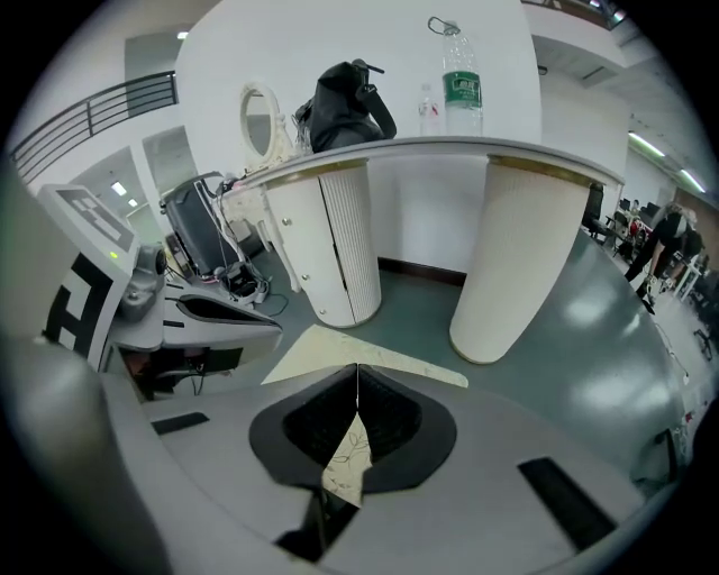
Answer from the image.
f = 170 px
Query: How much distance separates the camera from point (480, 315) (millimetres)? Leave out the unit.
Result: 515
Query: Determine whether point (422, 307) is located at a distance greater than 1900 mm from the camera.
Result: no
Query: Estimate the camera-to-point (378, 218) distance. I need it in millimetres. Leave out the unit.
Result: 1018
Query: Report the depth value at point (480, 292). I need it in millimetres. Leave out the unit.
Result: 492
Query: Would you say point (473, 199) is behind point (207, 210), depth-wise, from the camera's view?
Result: no
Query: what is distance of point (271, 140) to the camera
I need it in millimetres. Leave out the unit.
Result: 970
